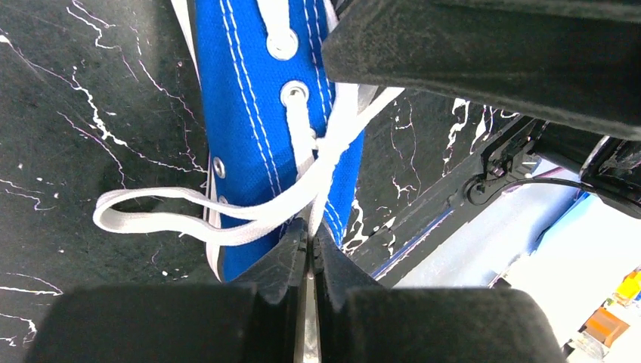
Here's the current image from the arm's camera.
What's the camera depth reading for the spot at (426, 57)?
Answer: Depth: 0.078 meters.
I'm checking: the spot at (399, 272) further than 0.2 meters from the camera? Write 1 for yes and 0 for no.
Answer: 1
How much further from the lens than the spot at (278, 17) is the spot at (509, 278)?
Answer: Roughly 0.646 meters farther from the camera.
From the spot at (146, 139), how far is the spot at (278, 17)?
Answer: The distance is about 0.083 meters.
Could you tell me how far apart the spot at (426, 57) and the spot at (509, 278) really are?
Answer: Approximately 0.819 meters.
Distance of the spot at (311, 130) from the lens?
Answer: Maybe 0.113 meters.
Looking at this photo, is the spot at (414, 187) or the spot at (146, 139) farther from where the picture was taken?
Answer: the spot at (414, 187)
